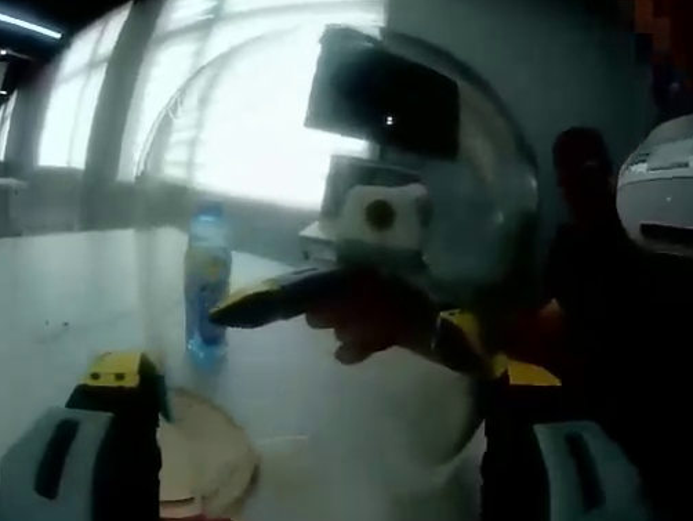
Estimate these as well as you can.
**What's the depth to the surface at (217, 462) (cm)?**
It's roughly 18.0 cm from the lens.

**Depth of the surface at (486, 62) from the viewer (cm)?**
Somewhere near 99.8 cm.

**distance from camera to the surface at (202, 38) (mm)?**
Somewhere near 1306 mm.

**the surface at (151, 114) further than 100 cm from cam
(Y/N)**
Y

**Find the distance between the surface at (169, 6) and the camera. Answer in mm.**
The surface at (169, 6) sits about 1293 mm away.

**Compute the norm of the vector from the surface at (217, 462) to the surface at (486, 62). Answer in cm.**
~153.0 cm

